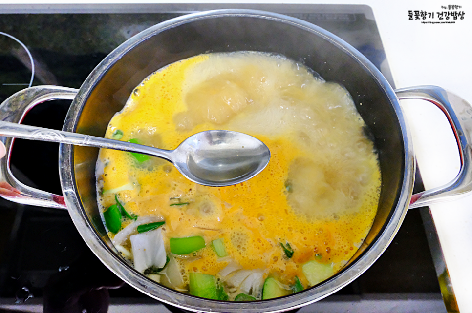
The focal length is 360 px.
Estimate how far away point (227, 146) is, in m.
0.278
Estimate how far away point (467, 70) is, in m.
0.348
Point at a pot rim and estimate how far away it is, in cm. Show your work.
Pixel: (210, 303)
Edge pixels: (61, 169), (411, 194)
Apparent size = sqrt((411 - 61)^2 + (194 - 169)^2) = 351 px
Real size: about 21.5 cm
Distance from the camera = focal length * real size / apparent size = 360 * 21.5 / 351 = 22.1 cm
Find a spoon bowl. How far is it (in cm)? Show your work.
Pixel: (221, 157)
Edge pixels: (174, 159), (269, 156)
Apparent size = sqrt((269 - 174)^2 + (159 - 156)^2) = 95 px
Real size: about 7.3 cm
Distance from the camera = focal length * real size / apparent size = 360 * 7.3 / 95 = 27.7 cm
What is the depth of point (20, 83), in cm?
31.8
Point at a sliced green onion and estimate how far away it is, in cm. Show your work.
Pixel: (186, 244)
Edge pixels: (170, 246), (204, 242)
Apparent size = sqrt((204 - 170)^2 + (246 - 242)^2) = 34 px
Real size: about 2.4 cm
Distance from the camera = focal length * real size / apparent size = 360 * 2.4 / 34 = 25.4 cm
